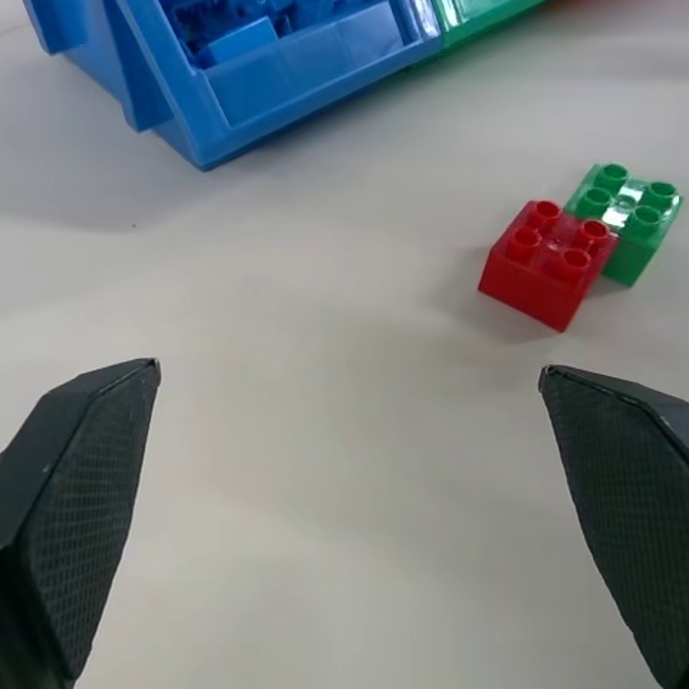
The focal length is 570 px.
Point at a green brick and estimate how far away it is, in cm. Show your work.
Position in the image: (635, 207)
Opposite edges: (575, 194), (661, 242)
Size in pixels = sqrt((661 - 575)**2 + (242 - 194)**2) = 98 px
Physical size ~ 3.2 cm
Depth = focal length * physical size / size in pixels = 570 * 3.2 / 98 = 18.6 cm
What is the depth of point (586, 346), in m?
0.182
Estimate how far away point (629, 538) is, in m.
0.075
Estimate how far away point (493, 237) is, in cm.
21.2
